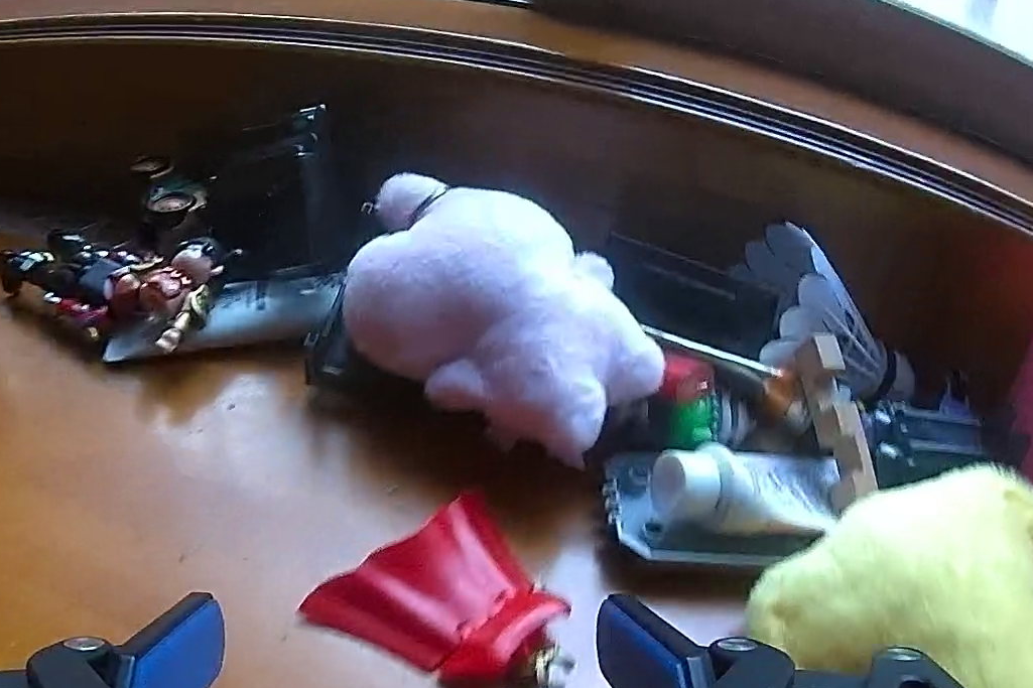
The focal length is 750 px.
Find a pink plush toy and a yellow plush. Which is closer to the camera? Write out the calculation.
Pink plush toy: at (474, 300), depth ≈ 20.5 cm
Yellow plush: at (938, 563), depth ≈ 14.1 cm
Comparison: 14.1 < 20.5
Closer to the camera: yellow plush
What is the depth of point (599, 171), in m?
0.256
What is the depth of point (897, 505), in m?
0.161
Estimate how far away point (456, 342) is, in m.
0.210
